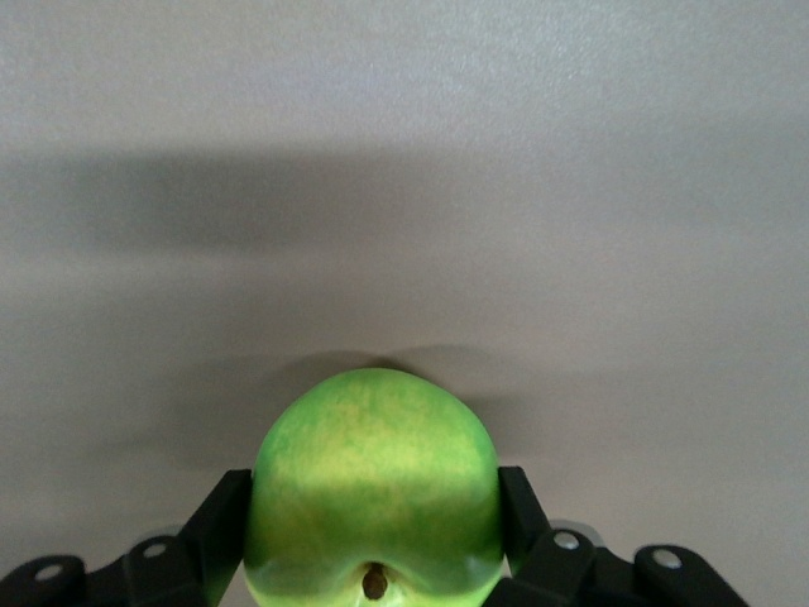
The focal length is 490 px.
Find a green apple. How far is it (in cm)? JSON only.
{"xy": [374, 505], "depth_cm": 12.2}
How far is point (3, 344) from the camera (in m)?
0.167
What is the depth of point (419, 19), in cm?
13.8
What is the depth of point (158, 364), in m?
0.172
